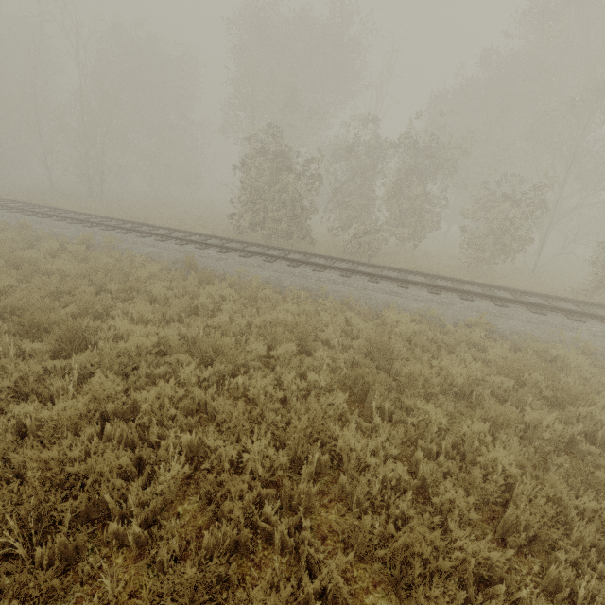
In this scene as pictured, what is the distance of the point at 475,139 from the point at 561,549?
2246 cm

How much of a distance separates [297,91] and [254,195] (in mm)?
11450

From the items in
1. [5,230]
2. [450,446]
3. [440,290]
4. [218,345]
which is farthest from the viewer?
[5,230]

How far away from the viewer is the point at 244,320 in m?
7.11

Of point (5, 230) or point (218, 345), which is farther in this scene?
point (5, 230)

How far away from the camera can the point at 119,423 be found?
383cm

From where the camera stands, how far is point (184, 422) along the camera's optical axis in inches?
171

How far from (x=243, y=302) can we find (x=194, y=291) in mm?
1924

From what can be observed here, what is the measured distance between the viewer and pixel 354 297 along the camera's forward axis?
9320mm

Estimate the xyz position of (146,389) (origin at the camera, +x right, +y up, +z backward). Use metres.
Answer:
(-2.52, -1.42, -4.90)

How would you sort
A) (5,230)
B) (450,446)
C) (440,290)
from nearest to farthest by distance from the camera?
(450,446), (440,290), (5,230)

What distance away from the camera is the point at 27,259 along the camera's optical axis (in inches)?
348

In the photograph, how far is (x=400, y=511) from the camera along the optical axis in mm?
3420

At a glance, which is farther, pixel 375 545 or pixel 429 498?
pixel 429 498

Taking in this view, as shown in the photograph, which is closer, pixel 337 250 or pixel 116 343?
pixel 116 343

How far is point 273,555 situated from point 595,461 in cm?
454

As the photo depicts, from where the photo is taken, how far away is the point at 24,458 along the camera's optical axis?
11.0ft

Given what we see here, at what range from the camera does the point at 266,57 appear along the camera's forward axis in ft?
73.7

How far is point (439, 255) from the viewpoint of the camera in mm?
18484

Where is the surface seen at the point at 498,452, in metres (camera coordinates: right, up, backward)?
(2.66, -2.03, -4.10)

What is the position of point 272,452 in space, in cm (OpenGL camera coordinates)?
(-35, -177, -358)

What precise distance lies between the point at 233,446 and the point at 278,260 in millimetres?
8597
